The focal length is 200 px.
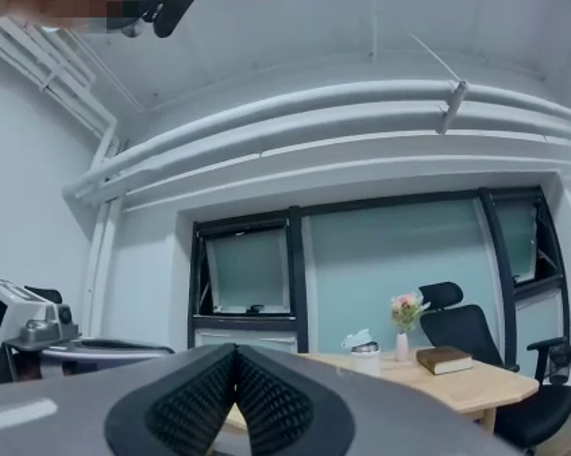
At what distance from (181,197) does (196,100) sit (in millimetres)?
1243

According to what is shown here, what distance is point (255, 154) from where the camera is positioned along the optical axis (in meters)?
1.38

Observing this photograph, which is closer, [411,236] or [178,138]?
[178,138]

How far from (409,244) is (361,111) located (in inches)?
40.28

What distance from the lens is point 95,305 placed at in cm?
110.7

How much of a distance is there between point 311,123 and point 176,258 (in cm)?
134.7

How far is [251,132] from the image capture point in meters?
1.21

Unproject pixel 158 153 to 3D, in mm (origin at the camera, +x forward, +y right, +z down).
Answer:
(1136, -809, -519)

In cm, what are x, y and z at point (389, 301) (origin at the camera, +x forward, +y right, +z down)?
(141.4, 77.9, 51.7)

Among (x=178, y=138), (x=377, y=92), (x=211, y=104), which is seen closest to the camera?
(x=377, y=92)

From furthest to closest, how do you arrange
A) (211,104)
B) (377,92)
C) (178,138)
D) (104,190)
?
(211,104)
(104,190)
(178,138)
(377,92)

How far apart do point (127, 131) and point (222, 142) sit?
5.602ft

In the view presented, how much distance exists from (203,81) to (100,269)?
2171mm

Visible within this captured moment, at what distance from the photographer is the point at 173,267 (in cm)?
136.8

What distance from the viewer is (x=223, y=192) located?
1.52 meters

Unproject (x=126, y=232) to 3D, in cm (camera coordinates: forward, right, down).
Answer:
(156.3, -150.9, 1.8)

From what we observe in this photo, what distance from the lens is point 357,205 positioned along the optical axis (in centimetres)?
164.8

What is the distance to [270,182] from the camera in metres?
1.49

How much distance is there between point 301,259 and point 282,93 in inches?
59.36

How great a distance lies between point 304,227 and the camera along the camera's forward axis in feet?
5.51

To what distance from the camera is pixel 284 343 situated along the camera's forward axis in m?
1.38

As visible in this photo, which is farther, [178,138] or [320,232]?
[320,232]

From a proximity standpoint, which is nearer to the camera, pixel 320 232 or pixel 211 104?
pixel 320 232
